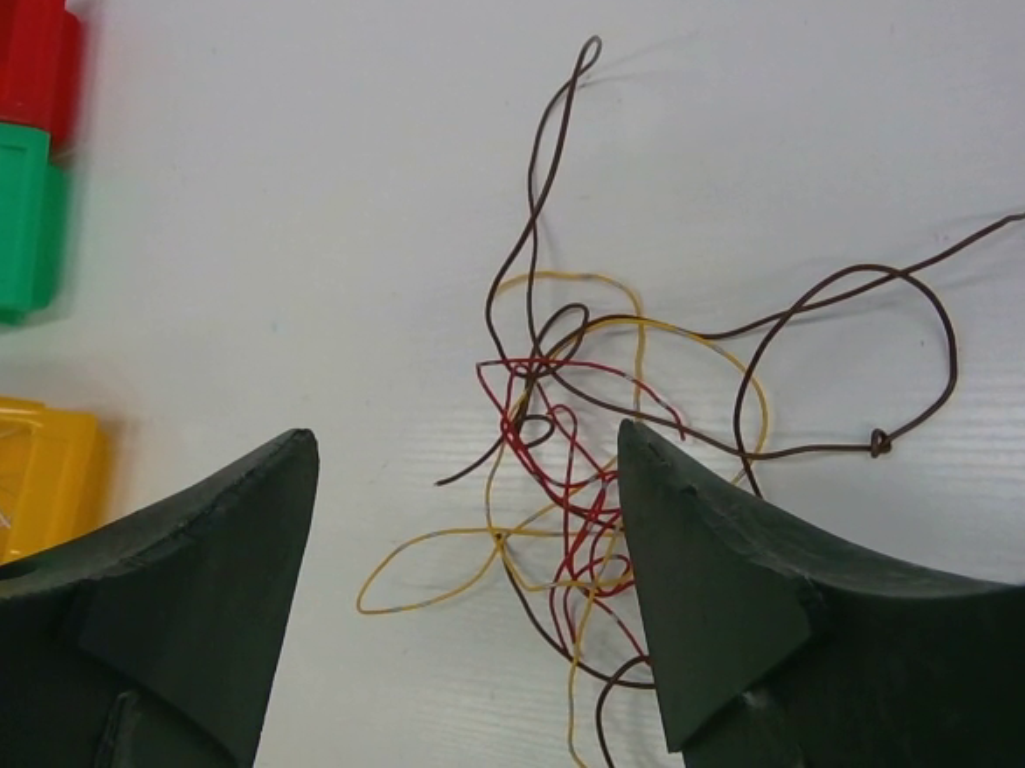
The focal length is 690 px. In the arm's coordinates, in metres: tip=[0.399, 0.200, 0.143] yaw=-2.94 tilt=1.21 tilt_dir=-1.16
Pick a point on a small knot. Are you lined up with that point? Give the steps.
Small knot: at (880, 443)
Where the gripper would land if lowered straight down: (639, 484)
Gap right in the picture ≈ 0.077 m
Gap up in the picture ≈ 0.008 m
Picture right, in the arm's axes = (cos(yaw), sin(yaw)) = (cos(-2.94), sin(-2.94)) = (-0.980, -0.200)
Picture up, in the arm's axes = (-sin(yaw), cos(yaw)) = (0.200, -0.980)
Move = gap right × picture right + gap up × picture up = 0.077 × (-0.980, -0.200) + 0.008 × (0.200, -0.980) = (-0.074, -0.023) m
New position = tip + move = (0.399, 0.200) + (-0.074, -0.023) = (0.325, 0.177) m
Length of the move = √((-0.074)² + (-0.023)²) = 0.077 m
Lined up (within 0.02 m)? 0.077 ≥ 0.02, so no
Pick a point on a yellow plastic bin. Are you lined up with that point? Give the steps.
Yellow plastic bin: at (44, 462)
Where the gripper would land if lowered straight down: (639, 484)
Gap right in the picture ≈ -0.305 m
Gap up in the picture ≈ 0.026 m
Picture right, in the arm's axes = (cos(yaw), sin(yaw)) = (cos(-2.94), sin(-2.94)) = (-0.980, -0.200)
Picture up, in the arm's axes = (-sin(yaw), cos(yaw)) = (0.200, -0.980)
Move = gap right × picture right + gap up × picture up = -0.305 × (-0.980, -0.200) + 0.026 × (0.200, -0.980) = (0.304, 0.036) m
New position = tip + move = (0.399, 0.200) + (0.304, 0.036) = (0.703, 0.236) m
Length of the move = √(0.304² + 0.036²) = 0.306 m
Lined up (within 0.02 m)? 0.306 ≥ 0.02, so no
